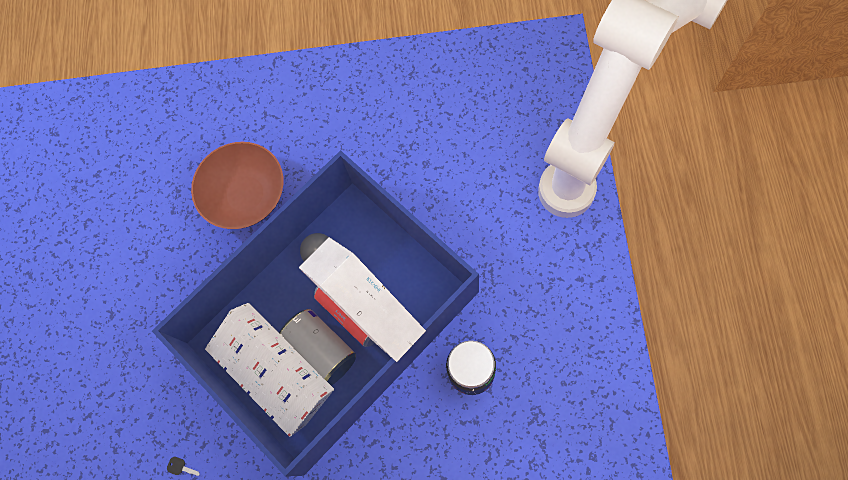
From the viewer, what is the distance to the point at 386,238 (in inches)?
48.72

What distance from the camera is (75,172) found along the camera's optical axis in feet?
4.33

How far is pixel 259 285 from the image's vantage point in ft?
4.03

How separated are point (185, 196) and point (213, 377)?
13.34 inches

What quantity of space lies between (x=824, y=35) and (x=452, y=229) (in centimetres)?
131.4

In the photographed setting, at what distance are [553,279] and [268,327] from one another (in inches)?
18.30

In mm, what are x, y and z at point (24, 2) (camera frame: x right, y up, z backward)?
(-1335, 793, -2433)

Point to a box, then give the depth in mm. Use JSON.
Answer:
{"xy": [362, 298], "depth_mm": 996}

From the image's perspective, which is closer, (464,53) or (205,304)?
(205,304)

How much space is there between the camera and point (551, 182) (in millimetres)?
1213

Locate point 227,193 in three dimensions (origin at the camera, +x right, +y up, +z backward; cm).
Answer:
(-34.6, 8.2, -128.2)

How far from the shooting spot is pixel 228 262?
1120 mm

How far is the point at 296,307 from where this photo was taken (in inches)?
47.73

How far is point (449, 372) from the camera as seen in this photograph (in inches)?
42.29

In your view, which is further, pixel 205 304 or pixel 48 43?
pixel 48 43

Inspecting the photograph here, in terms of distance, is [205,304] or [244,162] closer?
[205,304]

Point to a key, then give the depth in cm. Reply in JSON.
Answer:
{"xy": [179, 467], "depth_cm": 114.8}

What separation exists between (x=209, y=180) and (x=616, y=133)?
1299mm

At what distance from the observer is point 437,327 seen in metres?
1.13
